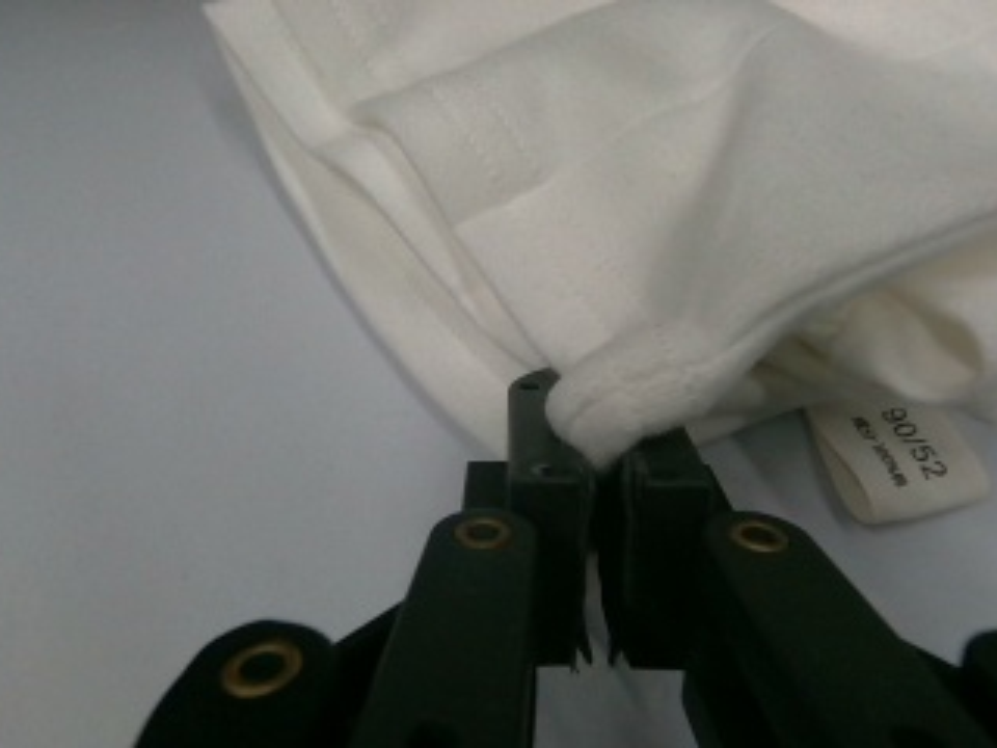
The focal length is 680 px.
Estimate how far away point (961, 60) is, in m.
0.094
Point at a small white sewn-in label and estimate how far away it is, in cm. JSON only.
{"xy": [905, 472], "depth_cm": 10.8}
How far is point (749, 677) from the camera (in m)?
0.057
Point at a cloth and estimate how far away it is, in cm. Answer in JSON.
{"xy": [755, 210], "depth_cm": 8.2}
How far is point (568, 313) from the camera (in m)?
0.087
